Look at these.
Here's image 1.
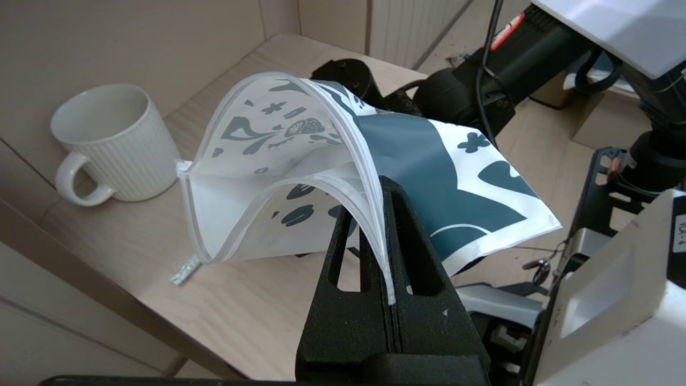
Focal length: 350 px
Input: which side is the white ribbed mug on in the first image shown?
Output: Left.
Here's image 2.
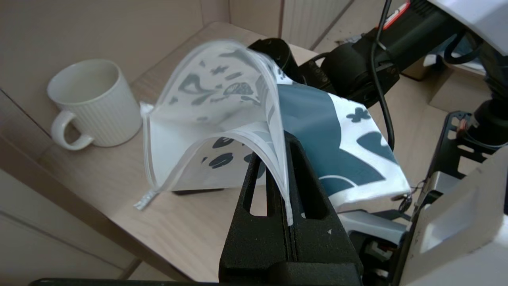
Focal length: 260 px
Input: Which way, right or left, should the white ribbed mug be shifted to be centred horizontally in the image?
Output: Right.
